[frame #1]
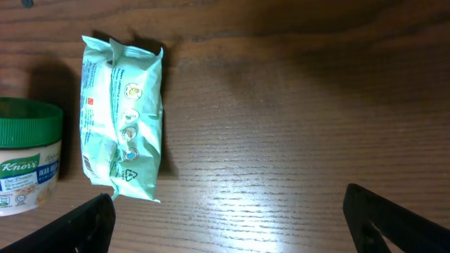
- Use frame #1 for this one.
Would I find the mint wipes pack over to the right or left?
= left
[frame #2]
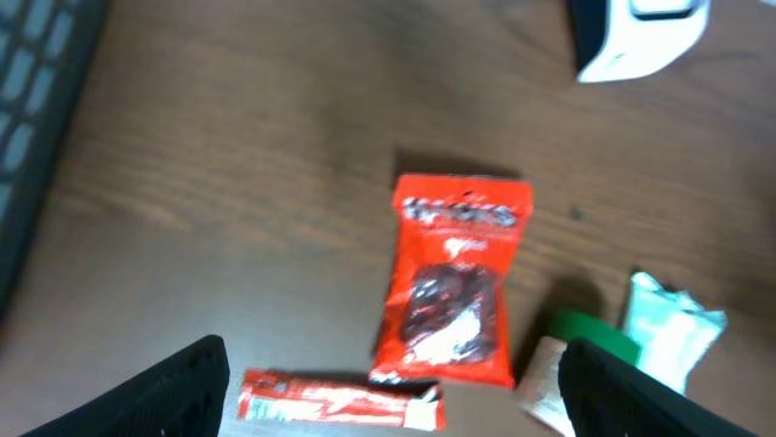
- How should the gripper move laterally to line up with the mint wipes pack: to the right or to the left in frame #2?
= right
